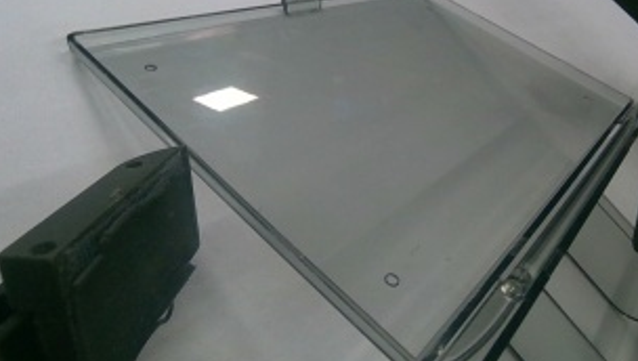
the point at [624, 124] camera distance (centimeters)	16.5
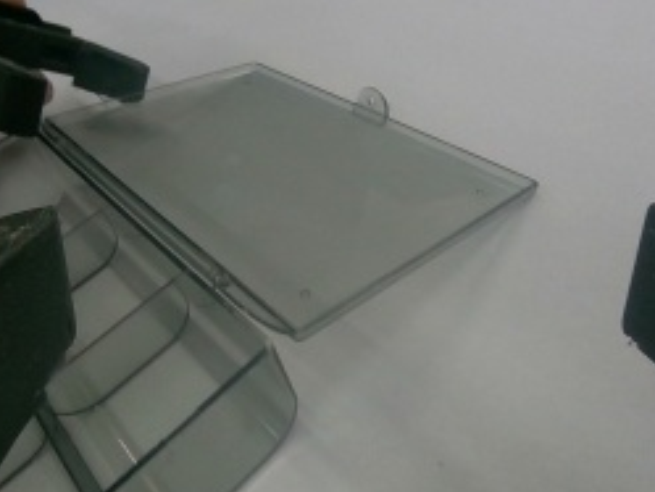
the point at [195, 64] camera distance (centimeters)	34.6
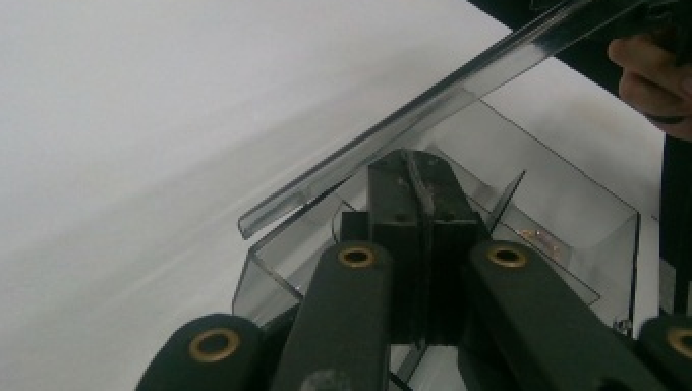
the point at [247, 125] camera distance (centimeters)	23.6
